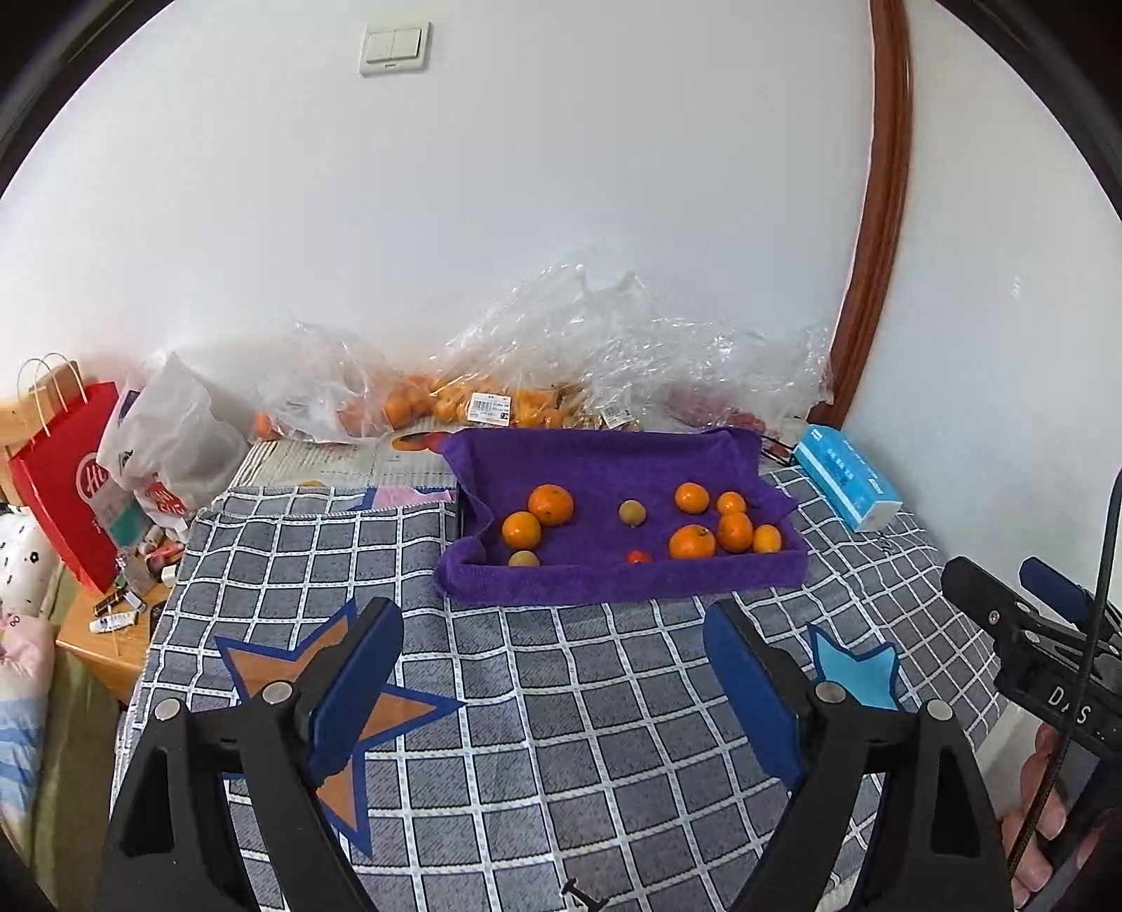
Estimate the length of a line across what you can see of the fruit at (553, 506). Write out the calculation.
Physical size ≈ 4.3 cm
Opposite edges: (536, 487), (567, 521)
Size in pixels = √((567 - 536)² + (521 - 487)²) = 46 px
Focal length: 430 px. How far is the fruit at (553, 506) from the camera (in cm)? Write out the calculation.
Depth = focal length · physical size / size in pixels = 430 · 4.3 / 46 = 40.2 cm
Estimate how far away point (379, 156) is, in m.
0.394
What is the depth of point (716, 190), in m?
0.484
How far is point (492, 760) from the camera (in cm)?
22.7
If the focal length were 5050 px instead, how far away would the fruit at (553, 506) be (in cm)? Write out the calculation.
Depth = focal length · physical size / size in pixels = 5050 · 4.3 / 46 = 472.1 cm
